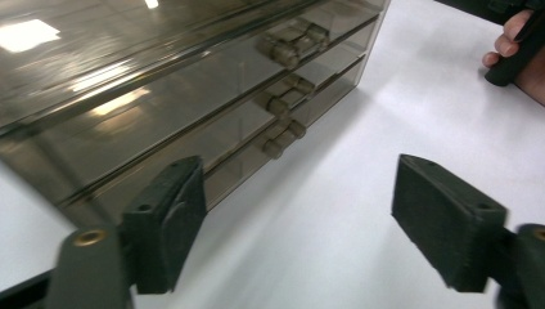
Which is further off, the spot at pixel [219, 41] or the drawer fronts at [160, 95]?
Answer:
In this photo, of the spot at pixel [219, 41] and the drawer fronts at [160, 95], the more distant one is the spot at pixel [219, 41].
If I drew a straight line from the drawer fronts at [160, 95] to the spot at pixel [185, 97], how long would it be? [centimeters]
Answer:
The actual distance between the drawer fronts at [160, 95] and the spot at pixel [185, 97] is close to 1.2 cm.
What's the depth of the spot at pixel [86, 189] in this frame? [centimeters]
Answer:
The range from the camera to the spot at pixel [86, 189] is 7.6 cm.
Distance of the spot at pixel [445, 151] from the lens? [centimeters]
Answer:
The distance between the lens and the spot at pixel [445, 151] is 22.3 cm.
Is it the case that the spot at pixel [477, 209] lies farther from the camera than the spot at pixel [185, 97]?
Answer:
No
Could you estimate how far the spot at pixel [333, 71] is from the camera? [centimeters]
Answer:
Looking through the camera, the spot at pixel [333, 71] is about 19.9 cm away.
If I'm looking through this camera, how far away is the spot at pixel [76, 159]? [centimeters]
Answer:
The distance between the lens and the spot at pixel [76, 159] is 6.9 cm.
